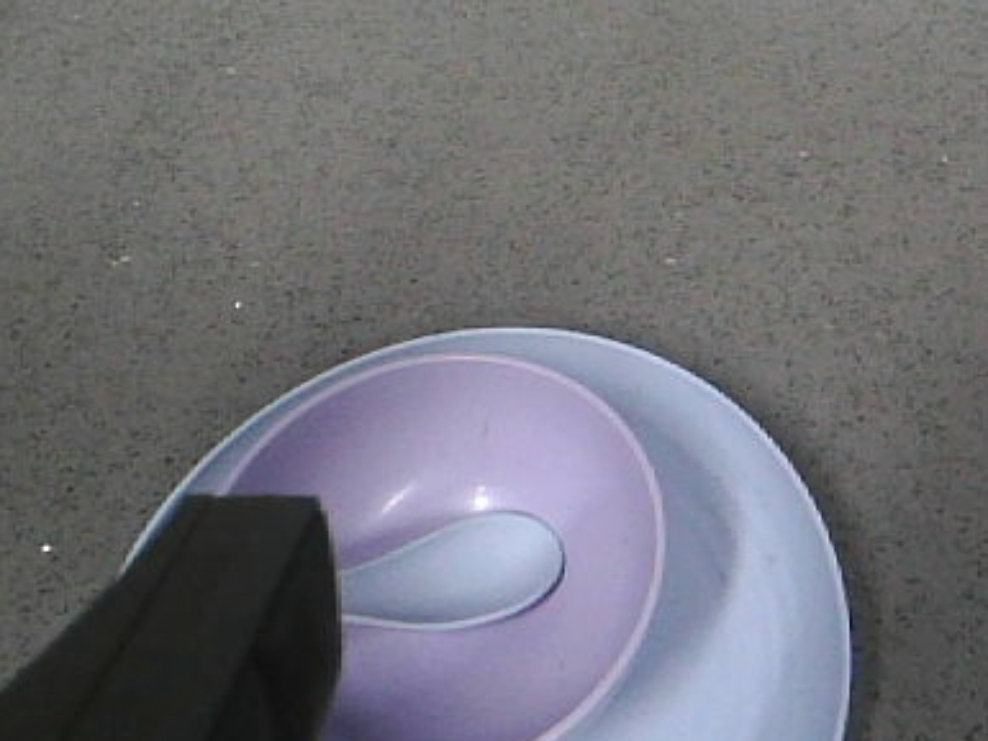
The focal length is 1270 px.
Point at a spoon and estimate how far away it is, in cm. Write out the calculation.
Location: (483, 567)
Edge pixels: (435, 532), (466, 624)
Apparent size = √((466 - 435)² + (624 - 532)²) = 97 px
Real size ≈ 3.1 cm
Depth = focal length · real size / apparent size = 1270 · 3.1 / 97 = 40.6 cm
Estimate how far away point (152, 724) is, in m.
0.080
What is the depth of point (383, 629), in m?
0.393
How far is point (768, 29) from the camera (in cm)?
60.0
